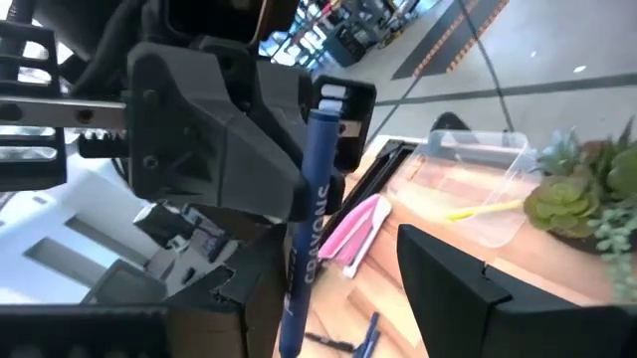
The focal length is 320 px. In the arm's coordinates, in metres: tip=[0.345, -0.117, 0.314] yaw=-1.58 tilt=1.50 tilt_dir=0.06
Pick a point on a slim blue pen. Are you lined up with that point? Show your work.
Slim blue pen: pixel (315, 199)
Where the gripper would land if lowered straight down: (346, 236)
Gap right in the image ≈ 0.008 m (measured parallel to the ground, though from here the point appears left of the landing spot)
Gap up in the image ≈ -0.012 m (measured parallel to the ground, though from here the point appears above the landing spot)
Image right, in the arm's axes = (cos(yaw), sin(yaw)) = (cos(-1.58), sin(-1.58)) = (-0.009, -1.000)
Image up, in the arm's axes = (-sin(yaw), cos(yaw)) = (1.000, -0.009)
Move = gap right * image right + gap up * image up = 0.008 * (-0.009, -1.000) + (-0.012) * (1.000, -0.009) = (-0.012, -0.008) m
Goal = tip + move = (0.345, -0.117) + (-0.012, -0.008) = (0.333, -0.125) m
Length of the move = sqrt((-0.012)^2 + (-0.008)^2) = 0.014 m
Lined up (within 0.02 m)? 0.014 < 0.02, so yes
